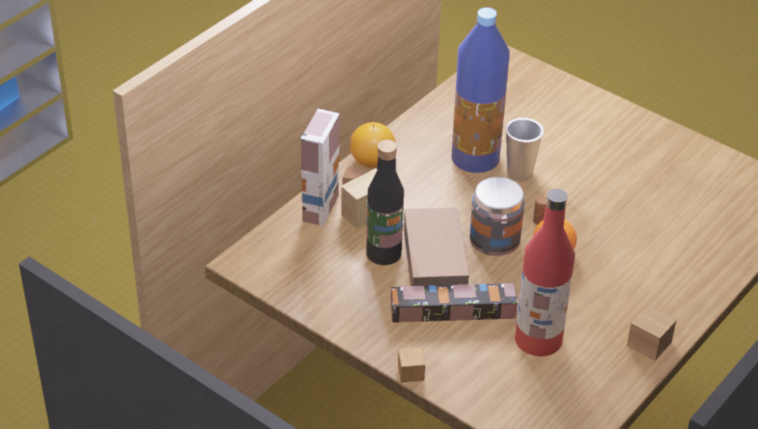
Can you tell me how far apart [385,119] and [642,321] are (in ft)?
2.969

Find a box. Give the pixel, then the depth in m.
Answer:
(320,167), 2.529 m

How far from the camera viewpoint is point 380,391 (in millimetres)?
3223

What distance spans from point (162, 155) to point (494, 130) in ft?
1.891

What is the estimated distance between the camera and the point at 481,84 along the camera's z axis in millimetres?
2598

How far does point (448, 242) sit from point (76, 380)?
649 millimetres

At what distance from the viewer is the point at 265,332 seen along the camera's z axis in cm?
310.3

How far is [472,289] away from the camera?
2456mm

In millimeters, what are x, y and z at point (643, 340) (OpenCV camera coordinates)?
(411, 195, 2389)

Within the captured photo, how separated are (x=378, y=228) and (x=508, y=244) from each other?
22.3 centimetres

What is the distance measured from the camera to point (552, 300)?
2.319 m

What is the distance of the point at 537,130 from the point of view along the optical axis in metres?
2.682

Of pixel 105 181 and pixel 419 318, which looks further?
pixel 105 181

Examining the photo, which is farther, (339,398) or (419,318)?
(339,398)

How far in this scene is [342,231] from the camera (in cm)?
260.7

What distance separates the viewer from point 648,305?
7.927 feet

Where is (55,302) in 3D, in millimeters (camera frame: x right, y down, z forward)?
(-453, 123, 2154)

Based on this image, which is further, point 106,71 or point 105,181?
point 106,71
